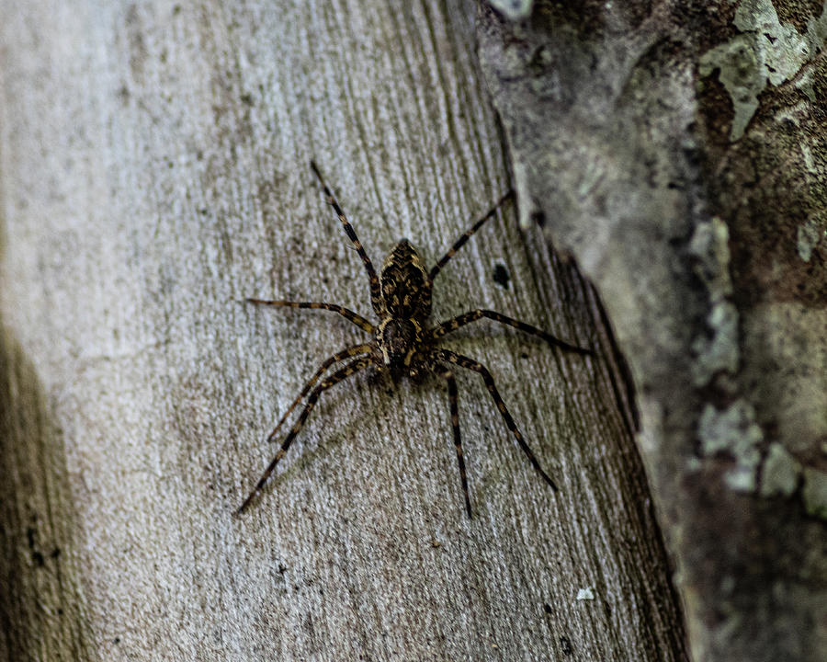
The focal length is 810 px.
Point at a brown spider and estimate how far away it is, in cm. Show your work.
Position in the image: (404, 337)
Endpoints: (250, 302), (589, 351)
Size in the image = sqrt((589 - 250)^2 + (351 - 302)^2) = 343 px
True size ≈ 5.3 cm
Depth = focal length * true size / size in the image = 810 * 5.3 / 343 = 12.5 cm
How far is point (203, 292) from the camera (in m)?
0.122
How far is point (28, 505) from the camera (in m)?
0.114
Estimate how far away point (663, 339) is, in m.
0.092
